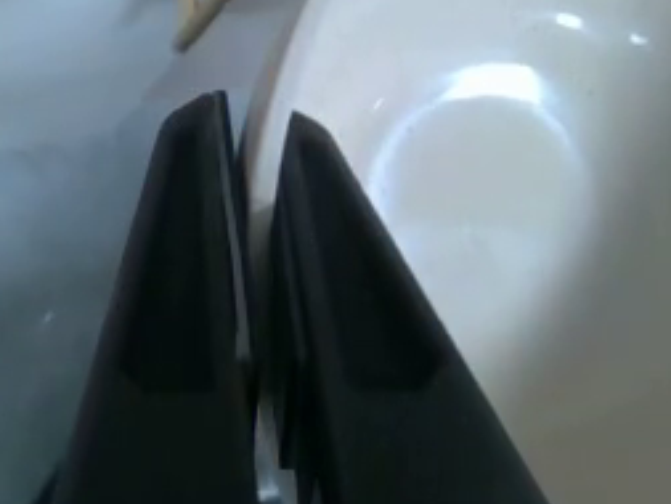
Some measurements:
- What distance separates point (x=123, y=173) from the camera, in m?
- 0.967 metres
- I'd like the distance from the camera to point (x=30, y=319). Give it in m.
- 0.930 metres
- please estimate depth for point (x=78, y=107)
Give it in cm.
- 65.3 centimetres
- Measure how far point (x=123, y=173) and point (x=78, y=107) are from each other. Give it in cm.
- 31.8 centimetres
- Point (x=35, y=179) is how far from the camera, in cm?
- 92.4 centimetres
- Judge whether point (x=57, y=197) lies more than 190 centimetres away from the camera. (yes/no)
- no
